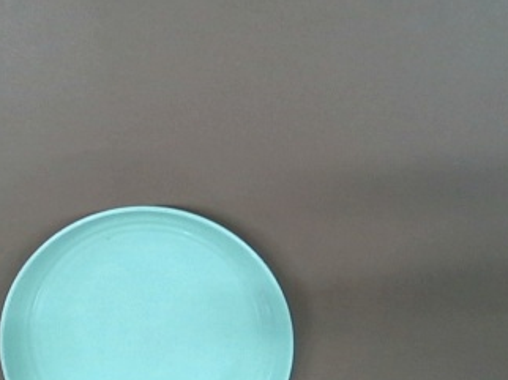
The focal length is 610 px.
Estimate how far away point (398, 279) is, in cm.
42.1
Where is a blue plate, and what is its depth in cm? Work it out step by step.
Position in the image: (149, 339)
Edge pixels: (0, 342), (292, 342)
Apparent size = 292 - 0 = 292 px
True size ≈ 19.8 cm
Depth = focal length · true size / apparent size = 610 · 19.8 / 292 = 41.4 cm
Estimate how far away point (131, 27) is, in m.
0.391
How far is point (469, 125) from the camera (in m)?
0.398
